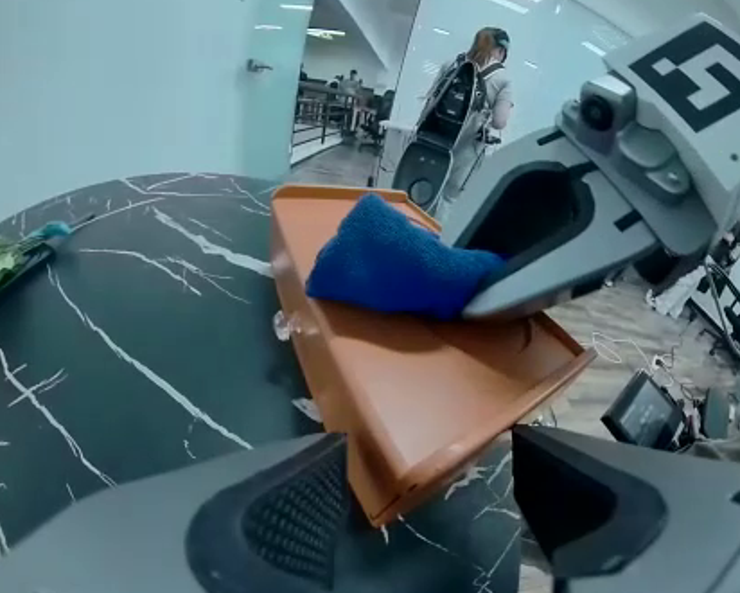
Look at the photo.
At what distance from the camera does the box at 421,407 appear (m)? 0.099 m.
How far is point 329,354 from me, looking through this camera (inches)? 4.7 in.
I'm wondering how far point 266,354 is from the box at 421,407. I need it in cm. 13.4 cm.
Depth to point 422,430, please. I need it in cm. 9.1 cm.
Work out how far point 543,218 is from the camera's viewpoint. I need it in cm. 13.5 cm.
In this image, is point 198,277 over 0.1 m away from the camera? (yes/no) Yes.
